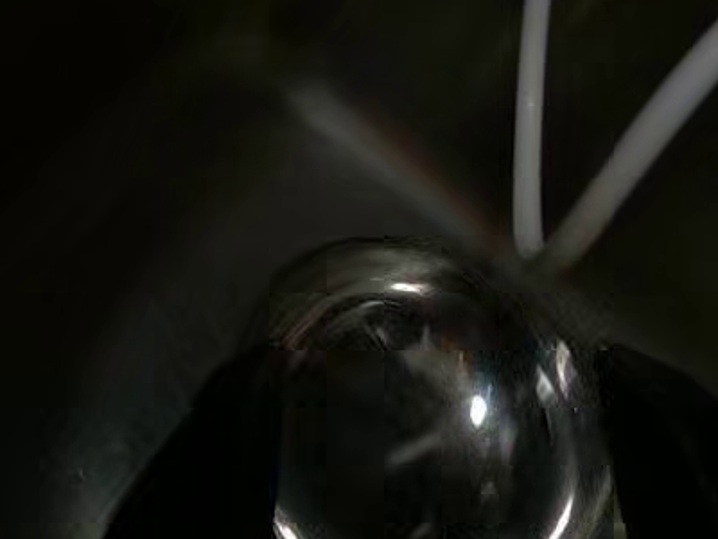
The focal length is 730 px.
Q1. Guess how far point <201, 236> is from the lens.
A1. about 0.323 meters

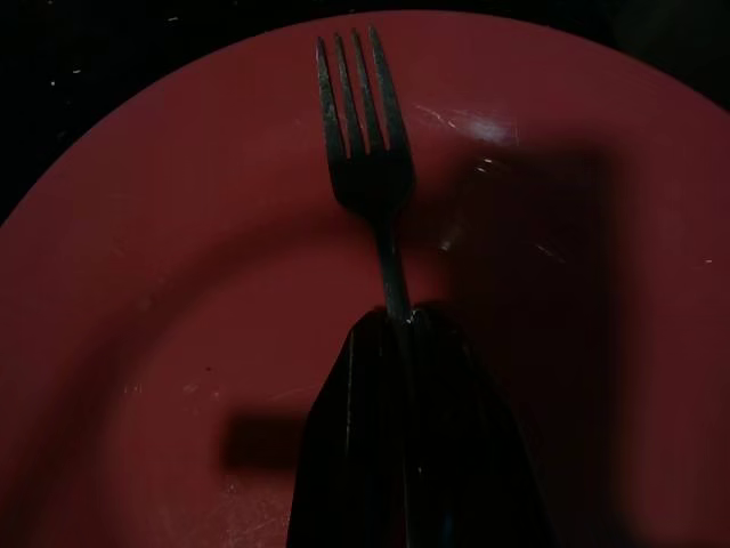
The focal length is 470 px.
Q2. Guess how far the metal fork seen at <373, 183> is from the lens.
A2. about 0.121 meters

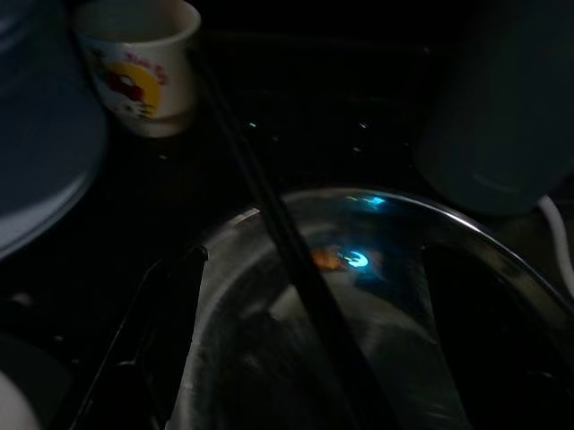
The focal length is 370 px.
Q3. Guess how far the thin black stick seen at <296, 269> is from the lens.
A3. about 0.137 meters

